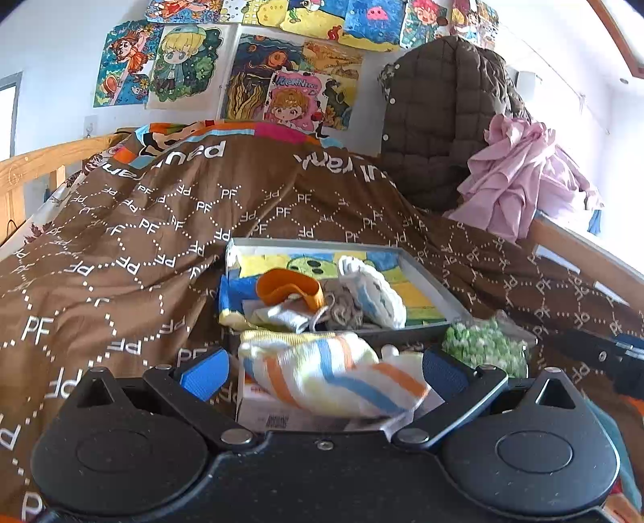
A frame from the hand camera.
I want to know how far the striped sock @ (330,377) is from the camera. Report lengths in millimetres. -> Estimated at 237 mm.
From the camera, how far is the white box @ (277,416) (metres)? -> Close to 0.23 m.
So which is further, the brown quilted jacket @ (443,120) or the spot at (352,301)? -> The brown quilted jacket @ (443,120) sits farther back.
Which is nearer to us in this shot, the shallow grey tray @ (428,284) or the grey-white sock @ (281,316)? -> The grey-white sock is nearer the lens.
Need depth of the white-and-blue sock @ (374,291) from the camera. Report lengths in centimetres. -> It's 37 cm away.
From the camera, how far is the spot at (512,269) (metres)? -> Looks like 0.52 m.
